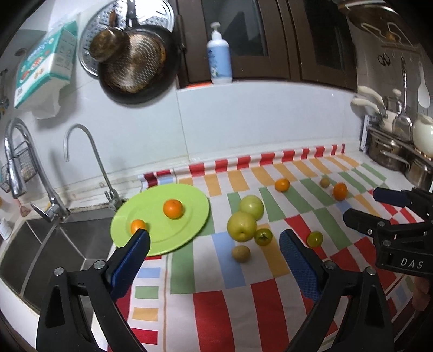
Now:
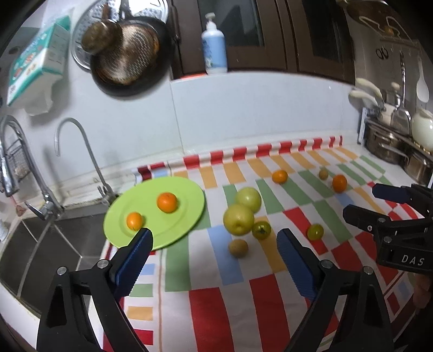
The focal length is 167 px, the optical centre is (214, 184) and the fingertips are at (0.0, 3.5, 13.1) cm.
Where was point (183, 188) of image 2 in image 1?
[188, 195]
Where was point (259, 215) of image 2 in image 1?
[262, 222]
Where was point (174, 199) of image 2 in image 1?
[180, 206]
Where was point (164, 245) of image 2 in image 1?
[169, 249]
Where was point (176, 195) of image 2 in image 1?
[182, 201]
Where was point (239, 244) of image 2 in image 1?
[242, 250]
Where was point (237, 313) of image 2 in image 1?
[239, 316]
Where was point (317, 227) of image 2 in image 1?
[317, 234]
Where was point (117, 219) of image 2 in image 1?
[124, 224]
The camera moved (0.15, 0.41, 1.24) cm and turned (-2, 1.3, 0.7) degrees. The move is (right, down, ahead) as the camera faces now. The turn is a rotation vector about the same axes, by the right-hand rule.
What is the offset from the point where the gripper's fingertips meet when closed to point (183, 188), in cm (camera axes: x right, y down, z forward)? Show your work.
Match in image 1: (188, 195)
Lens distortion: small
Corrected for the turn = (188, 195) rotated by (2, -1.3, -0.7) degrees = (184, 190)
Shift in y = 190 - 188 = 2 px, too small to triangulate
Depth: about 36.3 cm
Right of the camera: about -6.9 cm
Down from the camera: about 1.0 cm
From the fingertips = (right, down, depth) - fingertips = (-6.9, 1.0, 36.3) - (0.0, 3.5, 13.1) = (-6.9, -2.5, 23.2) cm
Between the fingers? no
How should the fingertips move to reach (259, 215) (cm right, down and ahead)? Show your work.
Match in image 1: (262, 222)
Lens distortion: small
Corrected for the turn = (262, 222) rotated by (2, -1.3, -0.7) degrees = (258, 215)
Shift in x = 258 - 259 = -1 px, too small to triangulate
Depth: about 28.7 cm
Right of the camera: about 8.1 cm
Down from the camera: about 5.5 cm
From the fingertips = (right, down, depth) - fingertips = (8.1, 5.5, 28.7) - (0.0, 3.5, 13.1) = (8.1, 2.0, 15.6) cm
Between the fingers? no
